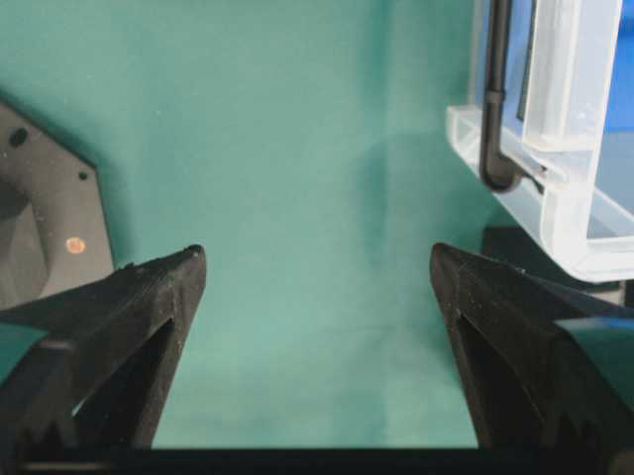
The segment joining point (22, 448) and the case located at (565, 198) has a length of 22.0 centimeters.
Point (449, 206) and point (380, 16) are 13.2 centimeters apart.
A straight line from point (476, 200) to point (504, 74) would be 13.9 centimeters long.
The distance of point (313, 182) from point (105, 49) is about 14.5 centimeters.
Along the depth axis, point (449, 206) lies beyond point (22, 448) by 33.4 centimeters.
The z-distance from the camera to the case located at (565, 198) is 24.9 centimeters.
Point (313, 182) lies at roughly 40.1 centimeters from the camera.
